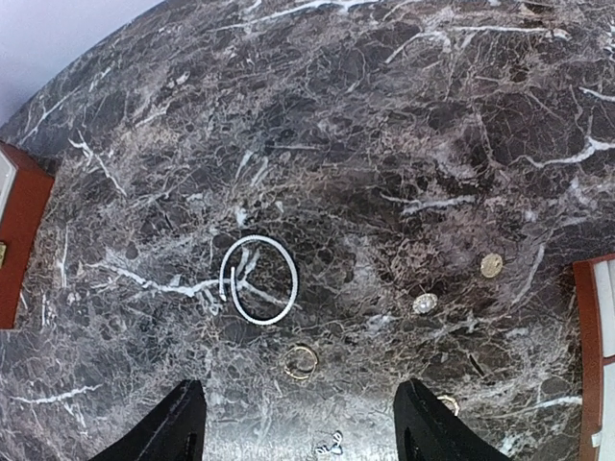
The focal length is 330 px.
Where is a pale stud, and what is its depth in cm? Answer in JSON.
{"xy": [425, 303], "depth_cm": 18.4}
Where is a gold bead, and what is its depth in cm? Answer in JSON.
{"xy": [492, 264], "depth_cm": 17.4}
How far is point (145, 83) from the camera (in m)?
0.307
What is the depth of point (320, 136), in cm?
22.7
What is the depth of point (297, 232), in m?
0.219
